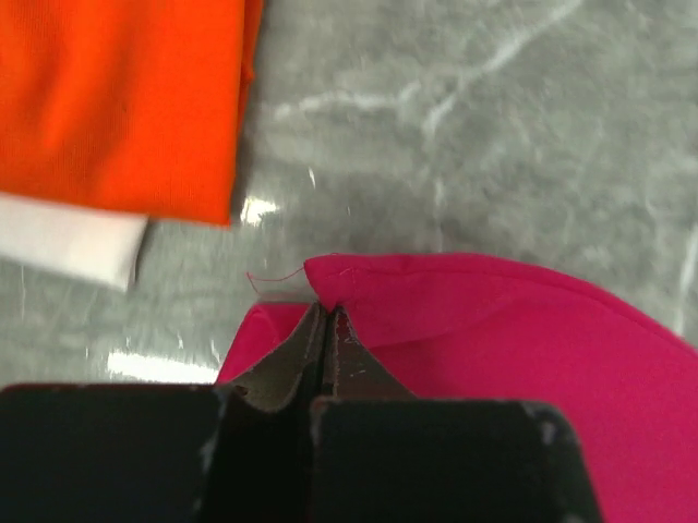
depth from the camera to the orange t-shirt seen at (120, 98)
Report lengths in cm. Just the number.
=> 12.9
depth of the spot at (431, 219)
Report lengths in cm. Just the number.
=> 18.7
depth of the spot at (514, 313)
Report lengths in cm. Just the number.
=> 18.2
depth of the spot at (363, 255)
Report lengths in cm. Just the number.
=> 18.1
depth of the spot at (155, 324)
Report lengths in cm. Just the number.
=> 17.6
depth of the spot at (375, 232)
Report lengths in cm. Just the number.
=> 18.5
